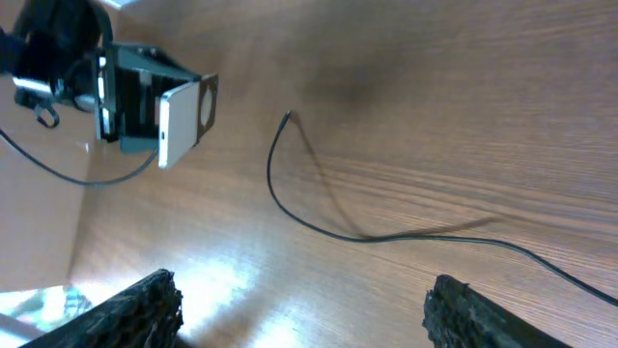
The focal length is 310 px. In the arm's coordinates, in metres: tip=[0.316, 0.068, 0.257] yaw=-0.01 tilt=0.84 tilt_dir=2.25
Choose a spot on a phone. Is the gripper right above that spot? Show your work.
Phone: at (187, 102)
Where the gripper would land: (462, 250)
Offset right in the picture ≈ -0.211 m
Offset up in the picture ≈ 0.143 m
Picture right, in the arm's axes = (cos(yaw), sin(yaw)) = (cos(-0.01), sin(-0.01)) = (1.000, -0.010)
Picture up, in the arm's axes = (-sin(yaw), cos(yaw)) = (0.010, 1.000)
Move = offset right · picture right + offset up · picture up = -0.211 · (1.000, -0.010) + 0.143 · (0.010, 1.000) = (-0.210, 0.145) m
New position = tip + move = (0.316, 0.068) + (-0.210, 0.145) = (0.106, 0.213) m
Distance to move = √((-0.210)² + 0.145²) = 0.255 m
Lined up (within 0.02 m)? 0.255 ≥ 0.02, so no
